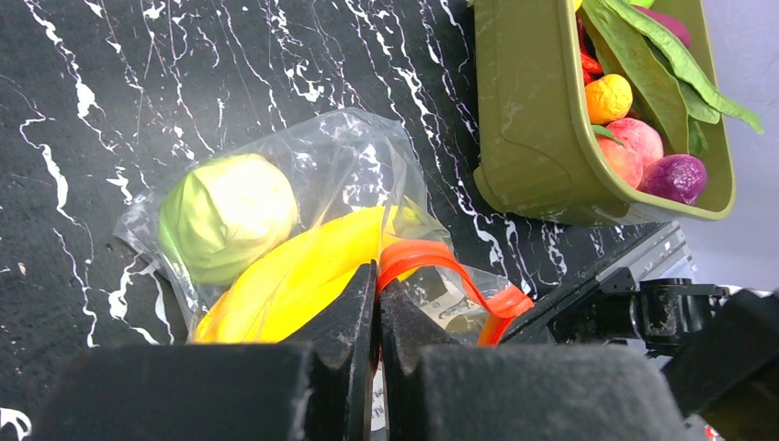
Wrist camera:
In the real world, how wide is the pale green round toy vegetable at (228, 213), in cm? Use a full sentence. The pale green round toy vegetable at (228, 213) is roughly 10.4 cm across.
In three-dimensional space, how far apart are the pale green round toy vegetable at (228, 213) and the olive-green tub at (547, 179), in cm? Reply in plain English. Straight-line distance, the pale green round toy vegetable at (228, 213) to the olive-green tub at (547, 179): 30.5 cm.
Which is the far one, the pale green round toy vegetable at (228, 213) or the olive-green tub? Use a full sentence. Comparing the olive-green tub and the pale green round toy vegetable at (228, 213), the more distant object is the olive-green tub.
